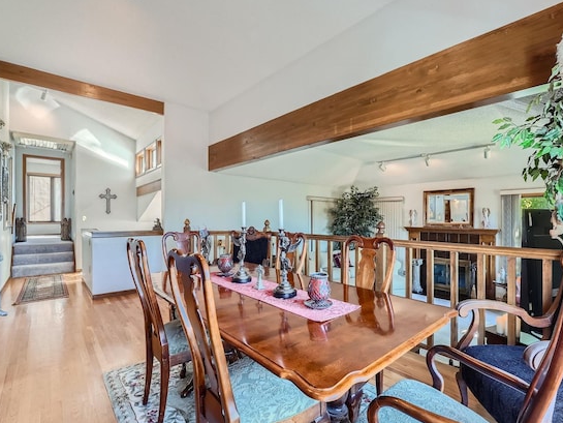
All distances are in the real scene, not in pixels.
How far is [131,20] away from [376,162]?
16.7 ft

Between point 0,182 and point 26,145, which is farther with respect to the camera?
point 26,145

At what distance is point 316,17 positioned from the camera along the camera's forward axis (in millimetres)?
2739

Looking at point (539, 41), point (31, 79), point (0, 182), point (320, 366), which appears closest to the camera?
point (320, 366)

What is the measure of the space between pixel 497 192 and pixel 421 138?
209 cm

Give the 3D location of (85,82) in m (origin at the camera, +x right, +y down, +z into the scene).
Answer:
(-2.59, -1.70, 4.16)

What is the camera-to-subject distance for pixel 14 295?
4678 mm

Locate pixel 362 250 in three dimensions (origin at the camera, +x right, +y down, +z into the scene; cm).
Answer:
(57, 28, 209)

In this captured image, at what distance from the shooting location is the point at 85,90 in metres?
4.18

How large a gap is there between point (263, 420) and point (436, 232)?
6.14 metres

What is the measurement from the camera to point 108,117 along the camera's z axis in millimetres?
6221

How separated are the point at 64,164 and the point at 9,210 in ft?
8.22

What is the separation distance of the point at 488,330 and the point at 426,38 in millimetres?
2702

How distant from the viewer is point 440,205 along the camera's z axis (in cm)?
622

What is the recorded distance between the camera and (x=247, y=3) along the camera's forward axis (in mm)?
2675

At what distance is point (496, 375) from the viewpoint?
1.08m

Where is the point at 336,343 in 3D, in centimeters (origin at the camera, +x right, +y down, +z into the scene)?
(20, 49, 108)

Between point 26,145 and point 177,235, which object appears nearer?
point 177,235

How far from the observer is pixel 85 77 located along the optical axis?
4036 mm

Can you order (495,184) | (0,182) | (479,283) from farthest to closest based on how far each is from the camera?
(495,184) > (0,182) > (479,283)

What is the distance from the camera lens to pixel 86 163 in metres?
6.75

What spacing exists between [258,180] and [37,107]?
478 centimetres

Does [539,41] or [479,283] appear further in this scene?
[479,283]
